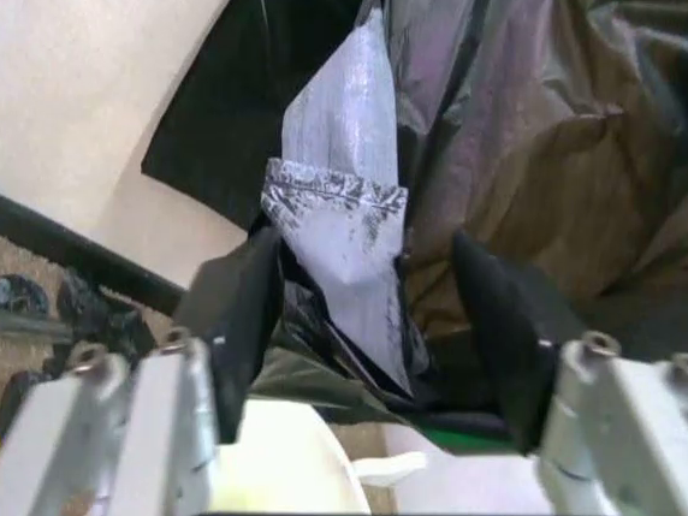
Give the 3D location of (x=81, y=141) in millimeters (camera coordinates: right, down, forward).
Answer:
(-262, -87, 378)

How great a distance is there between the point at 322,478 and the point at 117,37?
0.341 metres

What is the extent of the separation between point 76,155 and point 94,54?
0.096m

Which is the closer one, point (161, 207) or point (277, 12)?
point (277, 12)

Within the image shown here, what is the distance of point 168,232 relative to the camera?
1.559 ft

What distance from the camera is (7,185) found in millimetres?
392

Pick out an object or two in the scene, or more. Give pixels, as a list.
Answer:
- bag [512, 122]

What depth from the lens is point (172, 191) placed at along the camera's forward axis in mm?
441

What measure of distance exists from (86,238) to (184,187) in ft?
0.533

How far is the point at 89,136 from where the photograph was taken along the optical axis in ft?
1.234

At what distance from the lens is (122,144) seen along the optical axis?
15.45 inches

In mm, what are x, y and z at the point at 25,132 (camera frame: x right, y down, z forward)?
(-304, -89, 360)

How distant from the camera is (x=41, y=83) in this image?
13.24 inches

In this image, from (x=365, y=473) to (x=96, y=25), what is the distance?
26.49 inches

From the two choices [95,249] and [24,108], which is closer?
[24,108]

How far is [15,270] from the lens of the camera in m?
0.433

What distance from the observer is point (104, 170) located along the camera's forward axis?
0.404m

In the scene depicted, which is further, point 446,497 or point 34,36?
point 446,497
